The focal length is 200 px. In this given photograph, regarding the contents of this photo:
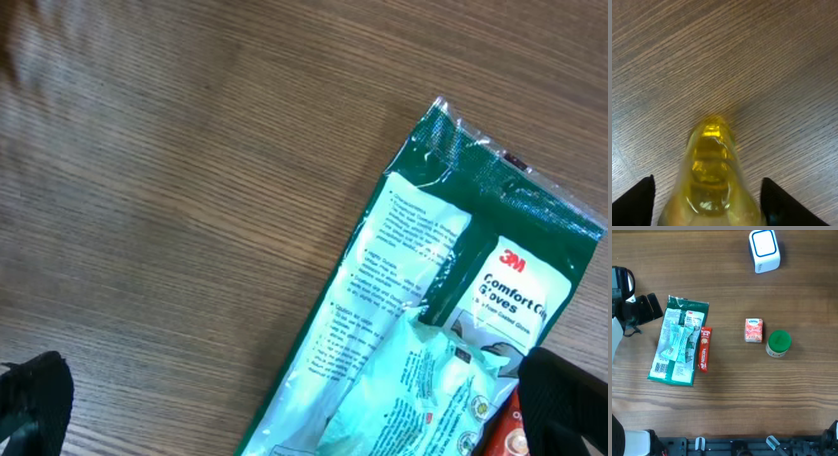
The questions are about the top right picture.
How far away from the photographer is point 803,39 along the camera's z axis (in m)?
0.19

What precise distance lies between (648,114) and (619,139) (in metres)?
0.04

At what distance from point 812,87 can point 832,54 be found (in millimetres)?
34

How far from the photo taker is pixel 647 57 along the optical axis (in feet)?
0.60

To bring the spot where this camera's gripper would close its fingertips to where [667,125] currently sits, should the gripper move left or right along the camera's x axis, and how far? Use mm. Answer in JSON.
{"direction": "left", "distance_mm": 47}

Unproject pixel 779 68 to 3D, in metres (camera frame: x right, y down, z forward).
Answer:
(0.050, -0.042, 0.193)

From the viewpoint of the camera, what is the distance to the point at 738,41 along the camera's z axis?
7.34 inches

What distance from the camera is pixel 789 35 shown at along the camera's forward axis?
0.19m

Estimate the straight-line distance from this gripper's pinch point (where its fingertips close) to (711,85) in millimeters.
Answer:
114

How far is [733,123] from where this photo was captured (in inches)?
7.80

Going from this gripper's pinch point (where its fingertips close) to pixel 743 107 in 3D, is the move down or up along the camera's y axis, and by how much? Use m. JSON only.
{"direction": "up", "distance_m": 0.040}

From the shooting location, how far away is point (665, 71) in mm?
185

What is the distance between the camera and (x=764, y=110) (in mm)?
199

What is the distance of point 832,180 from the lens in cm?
21.6

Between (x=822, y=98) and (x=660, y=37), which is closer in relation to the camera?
(x=660, y=37)

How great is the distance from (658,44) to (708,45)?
4.7 centimetres

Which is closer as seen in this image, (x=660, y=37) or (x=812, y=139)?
(x=660, y=37)

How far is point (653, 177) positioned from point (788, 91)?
157 mm

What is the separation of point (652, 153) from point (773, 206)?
149 millimetres

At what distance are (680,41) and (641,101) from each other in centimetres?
6.7

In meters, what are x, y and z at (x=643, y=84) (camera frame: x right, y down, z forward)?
(-0.077, -0.027, 0.186)

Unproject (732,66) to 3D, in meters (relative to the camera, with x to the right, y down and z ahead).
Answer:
(0.007, -0.043, 0.190)

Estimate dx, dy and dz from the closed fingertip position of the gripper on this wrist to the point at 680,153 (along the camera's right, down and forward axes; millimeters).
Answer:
(-36, 6, 104)

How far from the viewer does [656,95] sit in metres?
0.19
